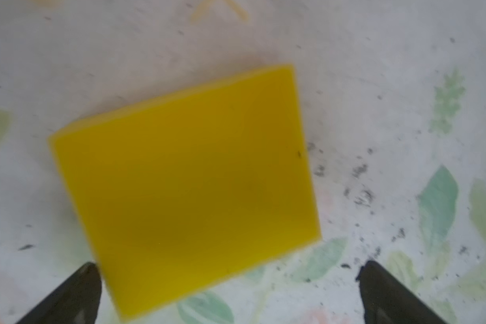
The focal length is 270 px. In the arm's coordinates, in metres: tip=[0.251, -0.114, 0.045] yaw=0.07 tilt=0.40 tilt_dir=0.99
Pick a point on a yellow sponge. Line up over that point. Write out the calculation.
Yellow sponge: at (160, 233)
Spot straight below the gripper: (221, 257)
Offset right in the picture ≈ -0.023 m
Offset up in the picture ≈ 0.014 m
Picture right, in the arm's axes = (cos(yaw), sin(yaw)) = (cos(0.07), sin(0.07)) = (0.998, 0.070)
Picture up, in the arm's axes = (-sin(yaw), cos(yaw)) = (-0.070, 0.998)
Move = offset right × picture right + offset up × picture up = -0.023 × (0.998, 0.070) + 0.014 × (-0.070, 0.998) = (-0.024, 0.012) m
Target = tip + move = (0.251, -0.114) + (-0.024, 0.012) = (0.227, -0.102) m
Distance to move = √((-0.024)² + 0.012²) = 0.027 m
Lined up already (within 0.02 m)? 0.027 ≥ 0.02, so no
